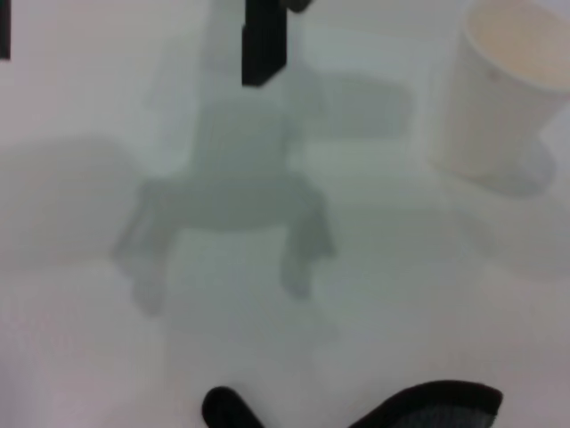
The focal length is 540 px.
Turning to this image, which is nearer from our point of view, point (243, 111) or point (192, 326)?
point (192, 326)

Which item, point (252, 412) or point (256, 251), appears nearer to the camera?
point (252, 412)

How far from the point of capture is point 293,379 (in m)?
0.254

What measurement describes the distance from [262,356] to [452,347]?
101 millimetres

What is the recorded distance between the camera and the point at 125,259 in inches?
10.69

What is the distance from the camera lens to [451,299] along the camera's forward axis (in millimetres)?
298

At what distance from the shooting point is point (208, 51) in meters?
0.370

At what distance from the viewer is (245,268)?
0.282 meters

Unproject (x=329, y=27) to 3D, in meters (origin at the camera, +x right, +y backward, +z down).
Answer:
(0.029, -0.414, -0.143)

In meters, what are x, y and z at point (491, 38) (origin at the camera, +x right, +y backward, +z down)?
(0.112, -0.305, -0.099)

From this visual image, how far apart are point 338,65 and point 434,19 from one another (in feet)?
0.377

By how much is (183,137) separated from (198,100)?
0.033m

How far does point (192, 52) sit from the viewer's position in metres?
0.367

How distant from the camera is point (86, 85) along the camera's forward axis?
0.331 meters

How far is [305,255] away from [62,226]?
0.126 m

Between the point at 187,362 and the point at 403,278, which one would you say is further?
the point at 403,278

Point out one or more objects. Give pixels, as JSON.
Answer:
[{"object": "cup", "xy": [512, 89]}]

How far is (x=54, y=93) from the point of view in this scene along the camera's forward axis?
1.058 feet
